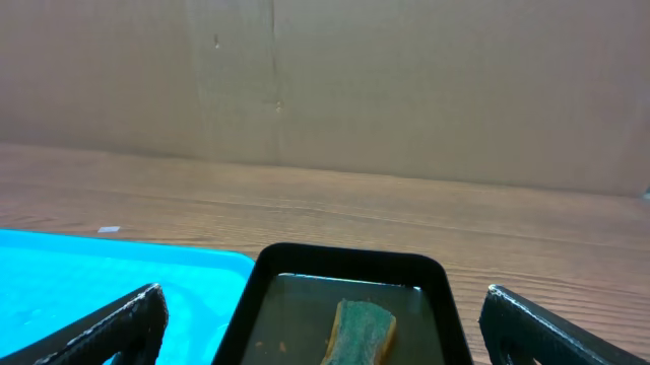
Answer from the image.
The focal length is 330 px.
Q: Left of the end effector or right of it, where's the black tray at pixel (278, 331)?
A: left
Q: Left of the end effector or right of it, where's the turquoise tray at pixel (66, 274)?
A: left
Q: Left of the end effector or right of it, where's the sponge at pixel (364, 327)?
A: right
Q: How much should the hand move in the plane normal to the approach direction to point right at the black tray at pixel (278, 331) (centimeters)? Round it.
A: left by 4 cm and down by 18 cm
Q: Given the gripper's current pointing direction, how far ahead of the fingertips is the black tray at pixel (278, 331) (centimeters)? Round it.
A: ~15 cm
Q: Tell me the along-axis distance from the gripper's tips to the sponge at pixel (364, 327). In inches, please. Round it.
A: ~5 in
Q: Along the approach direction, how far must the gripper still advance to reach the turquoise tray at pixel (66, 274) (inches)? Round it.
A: ~8 in
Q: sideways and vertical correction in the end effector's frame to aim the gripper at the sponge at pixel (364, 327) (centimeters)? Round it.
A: right by 3 cm and down by 14 cm
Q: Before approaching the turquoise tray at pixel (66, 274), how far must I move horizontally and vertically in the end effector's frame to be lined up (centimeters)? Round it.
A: left by 29 cm and down by 17 cm
